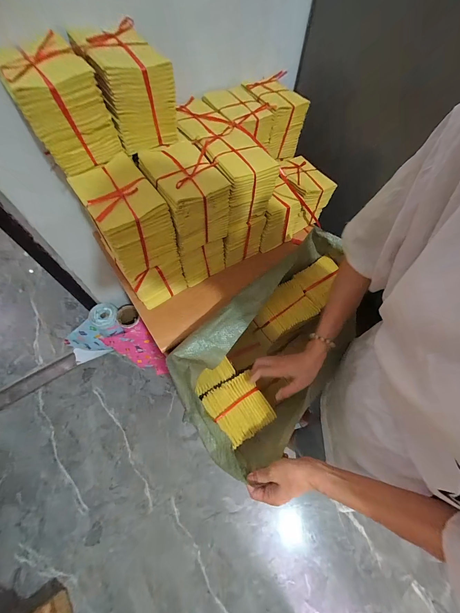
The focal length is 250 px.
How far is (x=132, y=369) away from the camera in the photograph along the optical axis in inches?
52.07

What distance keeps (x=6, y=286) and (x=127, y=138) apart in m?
1.62

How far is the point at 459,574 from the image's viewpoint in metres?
0.26

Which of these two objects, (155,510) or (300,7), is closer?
(300,7)

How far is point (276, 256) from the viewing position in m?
0.73

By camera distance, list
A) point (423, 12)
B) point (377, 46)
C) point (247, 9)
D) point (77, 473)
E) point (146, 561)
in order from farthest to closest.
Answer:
point (77, 473) > point (146, 561) > point (377, 46) > point (423, 12) > point (247, 9)

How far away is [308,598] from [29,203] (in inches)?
62.75

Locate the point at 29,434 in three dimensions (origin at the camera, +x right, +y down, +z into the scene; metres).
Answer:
(-0.962, 0.614, 1.186)

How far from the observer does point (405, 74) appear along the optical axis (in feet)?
1.85

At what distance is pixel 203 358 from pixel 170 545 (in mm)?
992

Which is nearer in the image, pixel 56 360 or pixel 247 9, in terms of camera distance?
pixel 247 9

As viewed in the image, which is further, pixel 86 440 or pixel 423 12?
pixel 86 440

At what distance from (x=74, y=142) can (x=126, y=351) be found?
2.707 ft

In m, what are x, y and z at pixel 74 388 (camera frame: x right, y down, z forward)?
(-0.808, 0.427, 1.282)

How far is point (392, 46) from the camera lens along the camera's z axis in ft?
1.77

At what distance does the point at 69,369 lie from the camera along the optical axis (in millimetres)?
1317

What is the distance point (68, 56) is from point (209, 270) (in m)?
0.45

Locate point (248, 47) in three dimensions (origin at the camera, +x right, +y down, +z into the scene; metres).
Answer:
(0.038, -0.529, 0.505)

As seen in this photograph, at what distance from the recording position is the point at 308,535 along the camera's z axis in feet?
3.37

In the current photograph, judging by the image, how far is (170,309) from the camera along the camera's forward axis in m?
0.64

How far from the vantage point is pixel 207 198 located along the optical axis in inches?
18.18

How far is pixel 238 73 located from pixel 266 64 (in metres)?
0.10

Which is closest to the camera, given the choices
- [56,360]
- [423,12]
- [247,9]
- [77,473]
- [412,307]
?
[412,307]
